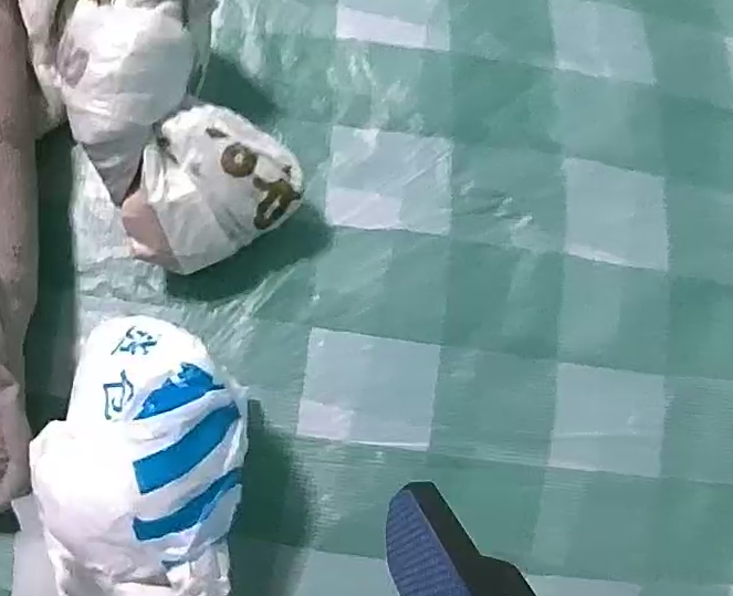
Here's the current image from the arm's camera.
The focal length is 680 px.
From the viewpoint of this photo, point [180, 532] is 0.128 meters away.
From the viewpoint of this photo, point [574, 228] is 0.194 meters away.
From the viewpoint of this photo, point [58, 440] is 0.130 meters away.
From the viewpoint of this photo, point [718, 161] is 0.202 meters away.
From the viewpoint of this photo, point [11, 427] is 0.145 meters away.
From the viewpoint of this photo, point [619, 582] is 0.177 meters away.
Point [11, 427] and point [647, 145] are 0.200 meters apart.
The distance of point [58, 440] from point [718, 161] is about 0.210 meters.
